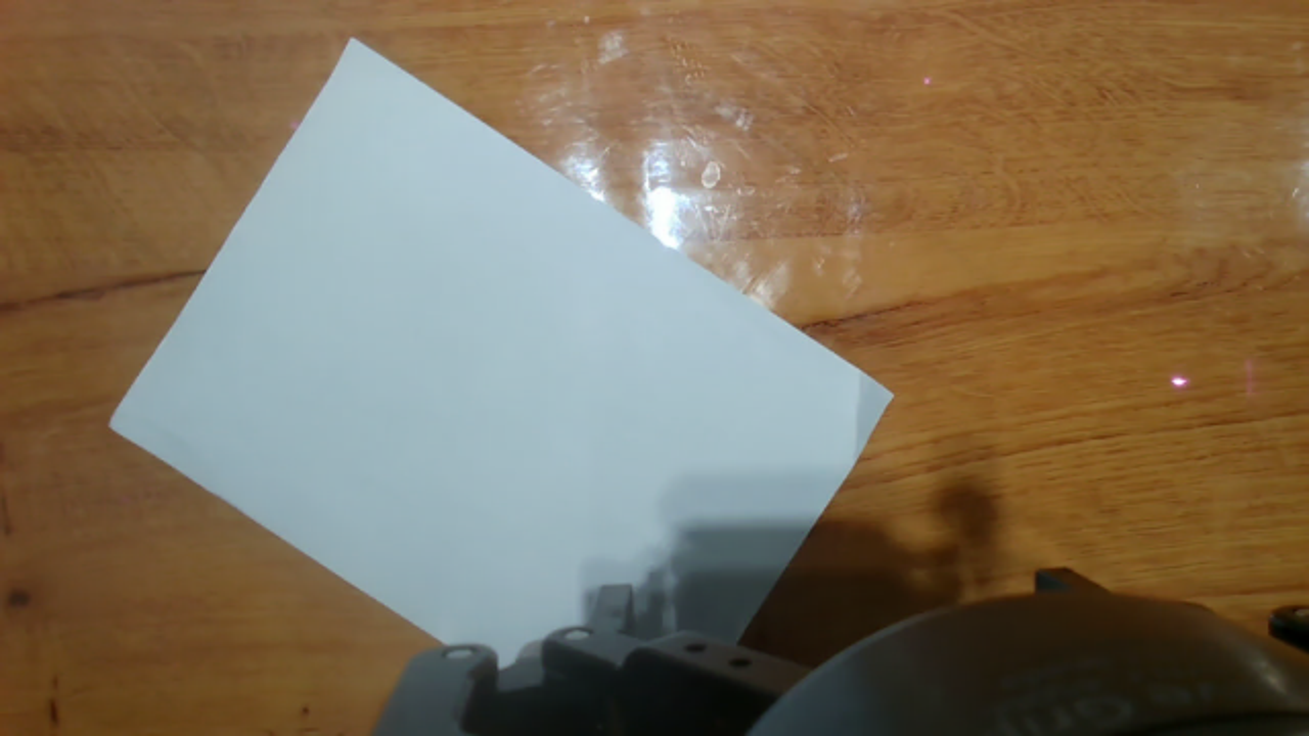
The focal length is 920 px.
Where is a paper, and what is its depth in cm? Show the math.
Pixel: (479, 395)
Edges: (232, 233), (771, 582)
Apparent span = √((771 − 232)² + (582 − 233)²) = 642 px
True span ≈ 29.6 cm
Depth = focal length × true span / apparent span = 920 × 29.6 / 642 = 42.4 cm
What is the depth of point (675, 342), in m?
0.427
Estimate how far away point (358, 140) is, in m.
0.425
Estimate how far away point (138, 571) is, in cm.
43.1
